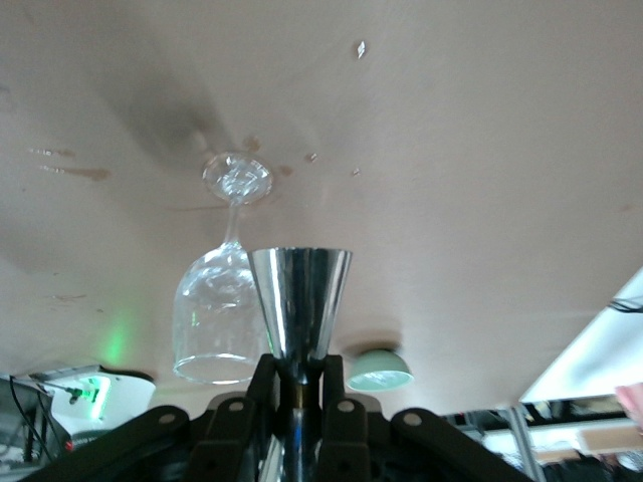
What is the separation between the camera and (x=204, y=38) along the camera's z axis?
0.28 meters

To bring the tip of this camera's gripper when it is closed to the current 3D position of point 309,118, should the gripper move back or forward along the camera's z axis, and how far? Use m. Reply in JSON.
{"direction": "forward", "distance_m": 0.178}

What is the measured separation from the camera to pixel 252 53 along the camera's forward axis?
29.2 centimetres

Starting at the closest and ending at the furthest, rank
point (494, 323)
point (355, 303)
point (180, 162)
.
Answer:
point (180, 162), point (355, 303), point (494, 323)

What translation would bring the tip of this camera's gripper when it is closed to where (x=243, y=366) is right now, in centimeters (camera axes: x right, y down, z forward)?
(-5.1, 2.9, 13.1)

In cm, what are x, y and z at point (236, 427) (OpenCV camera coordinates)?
(-2.5, 5.1, 10.8)

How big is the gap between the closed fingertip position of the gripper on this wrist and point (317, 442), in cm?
3.2

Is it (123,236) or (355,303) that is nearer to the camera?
(123,236)

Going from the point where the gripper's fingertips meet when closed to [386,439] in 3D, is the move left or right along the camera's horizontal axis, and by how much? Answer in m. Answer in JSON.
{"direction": "right", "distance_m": 0.028}

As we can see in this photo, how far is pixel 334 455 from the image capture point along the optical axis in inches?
3.51

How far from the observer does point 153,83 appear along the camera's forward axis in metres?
0.31

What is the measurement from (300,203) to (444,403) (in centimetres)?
103.3

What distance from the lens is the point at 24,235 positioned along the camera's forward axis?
0.45m

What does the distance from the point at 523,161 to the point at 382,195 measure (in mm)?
148

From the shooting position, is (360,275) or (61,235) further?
(360,275)

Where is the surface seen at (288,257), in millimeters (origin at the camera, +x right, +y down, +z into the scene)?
(-12, 4, 133)

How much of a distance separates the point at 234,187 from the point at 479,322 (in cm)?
53.9

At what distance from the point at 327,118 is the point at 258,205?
0.432ft

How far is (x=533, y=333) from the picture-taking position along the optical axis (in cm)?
78.9

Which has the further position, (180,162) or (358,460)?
(180,162)

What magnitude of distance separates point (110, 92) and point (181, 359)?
0.721ft

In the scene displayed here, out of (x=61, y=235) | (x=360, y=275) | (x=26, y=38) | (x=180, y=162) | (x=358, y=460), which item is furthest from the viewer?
(x=360, y=275)

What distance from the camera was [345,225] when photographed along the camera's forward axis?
46.5cm

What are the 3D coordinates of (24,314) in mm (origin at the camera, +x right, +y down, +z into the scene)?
(-465, 108, 598)

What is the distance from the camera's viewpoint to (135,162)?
36.9 centimetres

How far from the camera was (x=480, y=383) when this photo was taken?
105.7 centimetres
